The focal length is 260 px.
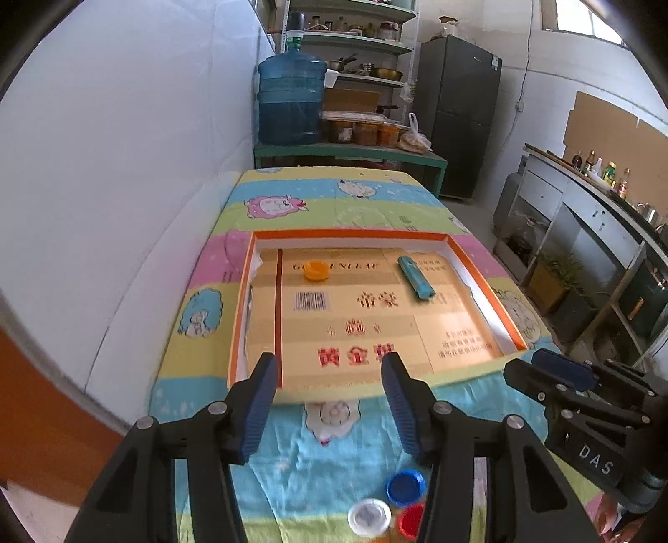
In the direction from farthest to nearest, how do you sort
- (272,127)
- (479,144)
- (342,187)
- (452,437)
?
1. (479,144)
2. (272,127)
3. (342,187)
4. (452,437)

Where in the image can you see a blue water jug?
[291, 102]

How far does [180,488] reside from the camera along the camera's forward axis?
0.428ft

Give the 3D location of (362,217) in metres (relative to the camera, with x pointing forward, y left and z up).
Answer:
(0.454, -0.058, 0.137)

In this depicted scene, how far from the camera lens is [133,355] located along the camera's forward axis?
17.5 cm

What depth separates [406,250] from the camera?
38.1cm

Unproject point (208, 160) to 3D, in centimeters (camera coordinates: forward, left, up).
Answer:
(36.8, 21.4, 23.0)

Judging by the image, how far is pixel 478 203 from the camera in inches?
80.19

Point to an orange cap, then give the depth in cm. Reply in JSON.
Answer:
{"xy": [316, 270], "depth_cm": 30.8}

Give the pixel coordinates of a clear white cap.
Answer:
[370, 518]

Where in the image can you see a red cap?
(411, 520)

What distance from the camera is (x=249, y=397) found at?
0.083 m

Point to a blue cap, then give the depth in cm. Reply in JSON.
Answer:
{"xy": [405, 487], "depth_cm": 15.0}

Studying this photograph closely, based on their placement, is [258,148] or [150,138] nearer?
[150,138]

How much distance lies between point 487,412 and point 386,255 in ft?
0.827

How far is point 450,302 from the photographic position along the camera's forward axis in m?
0.303

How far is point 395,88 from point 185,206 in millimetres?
2242

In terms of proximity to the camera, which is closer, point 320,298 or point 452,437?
point 452,437

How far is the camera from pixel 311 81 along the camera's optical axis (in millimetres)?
713

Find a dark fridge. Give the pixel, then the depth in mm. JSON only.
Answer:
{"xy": [457, 113], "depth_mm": 1457}

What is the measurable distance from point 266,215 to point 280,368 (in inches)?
12.09

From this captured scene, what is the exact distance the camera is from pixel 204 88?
0.931 feet

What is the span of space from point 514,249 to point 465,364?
1.480 meters
